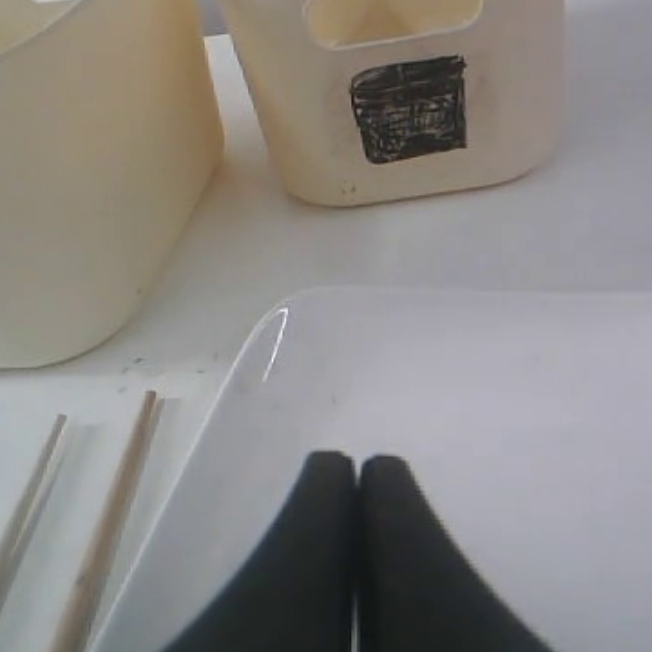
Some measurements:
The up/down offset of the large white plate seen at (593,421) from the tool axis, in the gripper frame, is 0.092 m down.
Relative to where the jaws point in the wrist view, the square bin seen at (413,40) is 0.030 m up.
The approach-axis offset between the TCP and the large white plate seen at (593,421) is 0.184 m.
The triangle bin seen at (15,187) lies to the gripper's left.
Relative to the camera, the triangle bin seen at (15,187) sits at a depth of 0.356 m.
